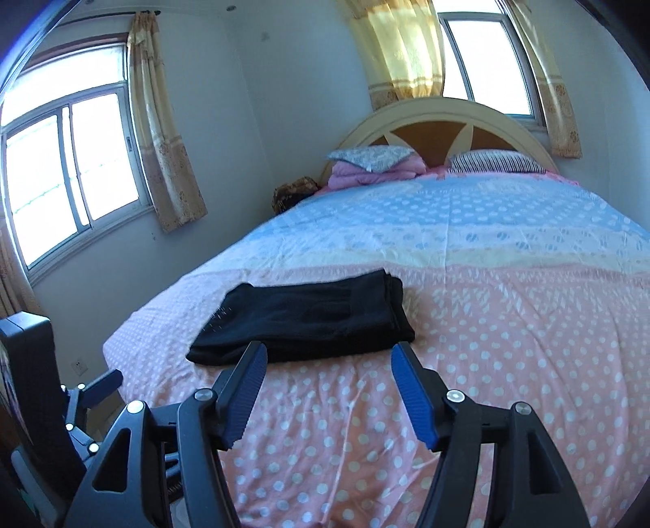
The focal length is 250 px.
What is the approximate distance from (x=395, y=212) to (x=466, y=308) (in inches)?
20.89

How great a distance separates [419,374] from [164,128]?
1.769 m

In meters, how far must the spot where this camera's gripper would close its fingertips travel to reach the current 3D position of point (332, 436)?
0.127

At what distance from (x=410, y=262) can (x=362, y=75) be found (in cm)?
183.2

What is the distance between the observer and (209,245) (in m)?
1.645

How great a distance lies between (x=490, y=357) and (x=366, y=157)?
1369 mm

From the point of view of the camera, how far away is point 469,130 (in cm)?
129.9

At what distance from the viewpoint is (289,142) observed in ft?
6.421

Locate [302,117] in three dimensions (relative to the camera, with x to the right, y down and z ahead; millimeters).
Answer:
(-214, -1372, 1800)

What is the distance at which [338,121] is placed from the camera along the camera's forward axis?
1712mm

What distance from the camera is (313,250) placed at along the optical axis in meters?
0.618

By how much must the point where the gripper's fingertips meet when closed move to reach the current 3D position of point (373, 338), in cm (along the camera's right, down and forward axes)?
(5.2, 3.0, 14.8)

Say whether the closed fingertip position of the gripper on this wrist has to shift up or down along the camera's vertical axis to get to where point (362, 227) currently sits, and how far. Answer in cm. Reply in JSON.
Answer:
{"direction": "up", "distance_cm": 17.9}

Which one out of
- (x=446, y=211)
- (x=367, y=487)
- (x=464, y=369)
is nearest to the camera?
(x=367, y=487)

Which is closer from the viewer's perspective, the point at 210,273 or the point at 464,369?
the point at 464,369

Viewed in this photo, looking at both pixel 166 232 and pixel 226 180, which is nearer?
pixel 166 232

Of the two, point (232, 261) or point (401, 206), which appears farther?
point (401, 206)

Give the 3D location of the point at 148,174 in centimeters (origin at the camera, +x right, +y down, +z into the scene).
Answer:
(-110.0, -64.7, 114.6)

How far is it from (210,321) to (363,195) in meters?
0.950

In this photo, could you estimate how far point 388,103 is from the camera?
1.465m

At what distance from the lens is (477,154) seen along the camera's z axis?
120.6 cm

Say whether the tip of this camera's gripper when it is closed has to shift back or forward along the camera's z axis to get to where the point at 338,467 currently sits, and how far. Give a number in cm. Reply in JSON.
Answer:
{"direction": "forward", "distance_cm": 3.9}

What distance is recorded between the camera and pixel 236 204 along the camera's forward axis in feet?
6.019

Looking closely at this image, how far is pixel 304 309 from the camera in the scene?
0.351 metres

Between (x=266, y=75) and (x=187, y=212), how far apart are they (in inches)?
60.66

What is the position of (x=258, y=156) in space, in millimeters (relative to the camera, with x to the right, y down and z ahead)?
(-624, -1116, 2024)

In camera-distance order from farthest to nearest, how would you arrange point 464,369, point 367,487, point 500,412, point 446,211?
point 446,211, point 464,369, point 367,487, point 500,412
